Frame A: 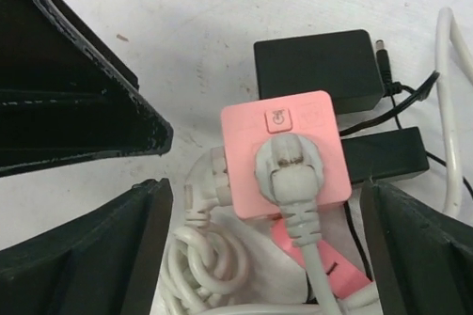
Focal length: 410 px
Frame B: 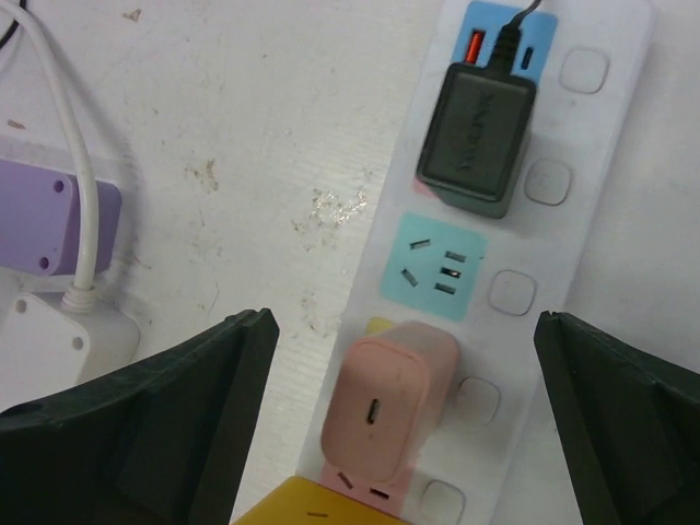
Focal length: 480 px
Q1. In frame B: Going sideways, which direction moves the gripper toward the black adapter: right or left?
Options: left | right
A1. right

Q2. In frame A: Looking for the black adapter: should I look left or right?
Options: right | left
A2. right

